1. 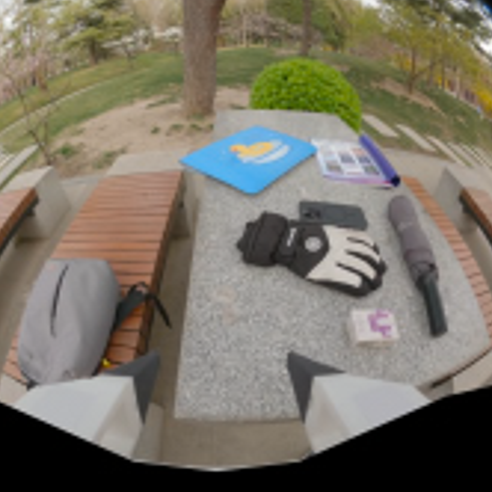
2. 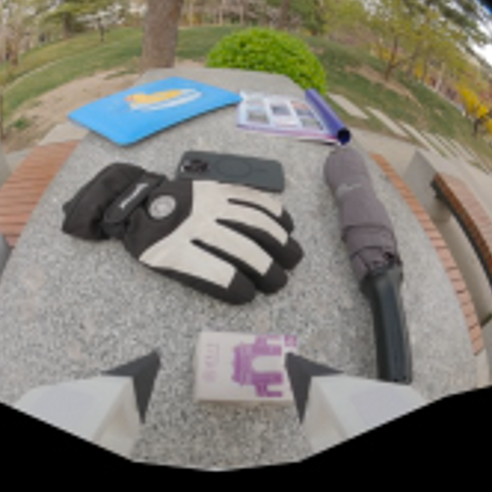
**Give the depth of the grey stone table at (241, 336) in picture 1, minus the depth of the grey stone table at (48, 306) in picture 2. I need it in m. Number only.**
0.153

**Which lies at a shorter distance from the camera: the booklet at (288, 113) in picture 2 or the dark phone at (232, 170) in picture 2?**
dark phone

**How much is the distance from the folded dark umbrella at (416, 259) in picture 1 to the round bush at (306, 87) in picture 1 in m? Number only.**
1.729

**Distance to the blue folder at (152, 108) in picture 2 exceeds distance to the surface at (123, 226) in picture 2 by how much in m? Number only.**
0.205

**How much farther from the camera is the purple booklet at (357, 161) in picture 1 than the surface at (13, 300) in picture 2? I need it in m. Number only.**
0.527

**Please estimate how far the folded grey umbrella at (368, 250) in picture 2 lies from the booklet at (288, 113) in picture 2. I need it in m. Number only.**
0.423

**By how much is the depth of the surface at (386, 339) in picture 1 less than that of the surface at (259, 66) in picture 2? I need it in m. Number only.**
1.145

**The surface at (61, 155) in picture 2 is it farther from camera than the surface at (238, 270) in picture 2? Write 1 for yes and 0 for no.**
1

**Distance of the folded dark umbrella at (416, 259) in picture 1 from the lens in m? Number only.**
0.390

